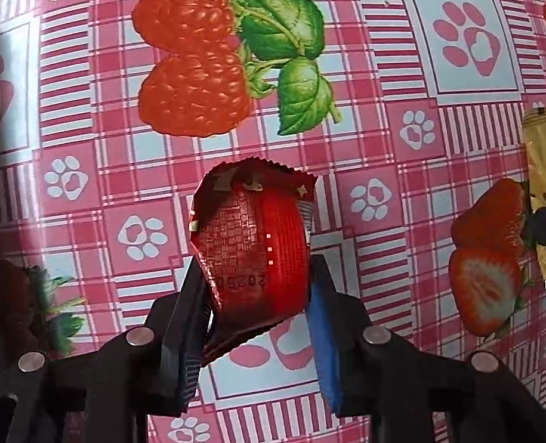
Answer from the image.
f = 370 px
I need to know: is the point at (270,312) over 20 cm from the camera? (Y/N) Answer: N
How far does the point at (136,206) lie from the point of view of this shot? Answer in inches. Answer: about 5.9 in
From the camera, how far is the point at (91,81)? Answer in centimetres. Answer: about 14.3 cm
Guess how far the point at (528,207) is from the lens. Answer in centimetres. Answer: about 18.5 cm
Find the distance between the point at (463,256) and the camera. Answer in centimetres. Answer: about 17.8 cm
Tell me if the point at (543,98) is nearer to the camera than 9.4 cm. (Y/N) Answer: N
